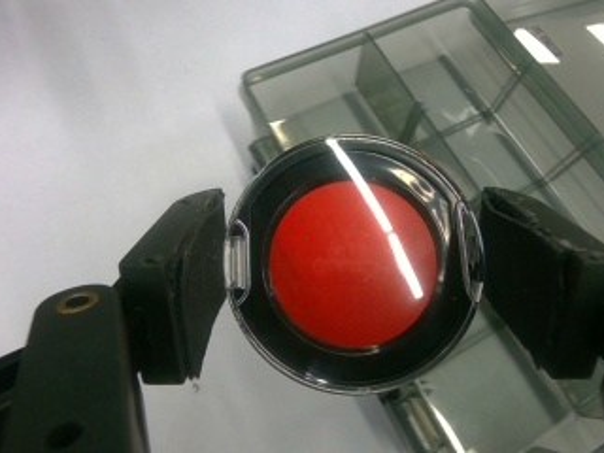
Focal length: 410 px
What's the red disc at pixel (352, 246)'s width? About 34 millimetres.
